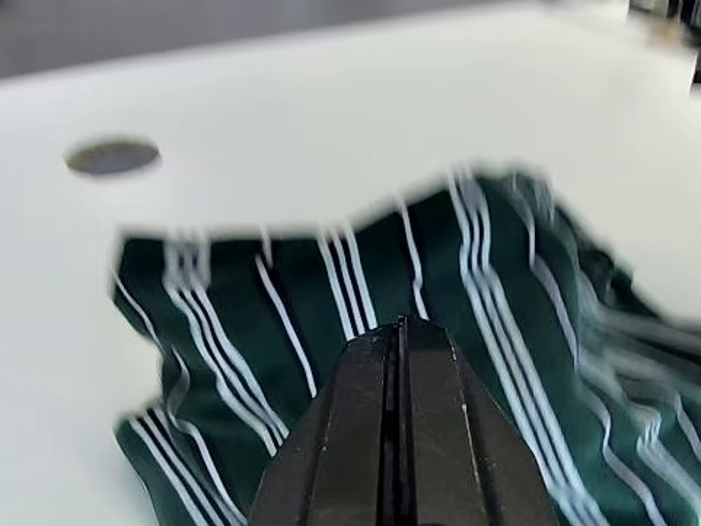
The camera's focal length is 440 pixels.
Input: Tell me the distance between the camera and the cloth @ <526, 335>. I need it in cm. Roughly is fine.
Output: 14
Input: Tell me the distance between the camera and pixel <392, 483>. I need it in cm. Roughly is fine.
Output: 6
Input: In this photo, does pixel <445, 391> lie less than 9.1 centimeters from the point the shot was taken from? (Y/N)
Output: Y
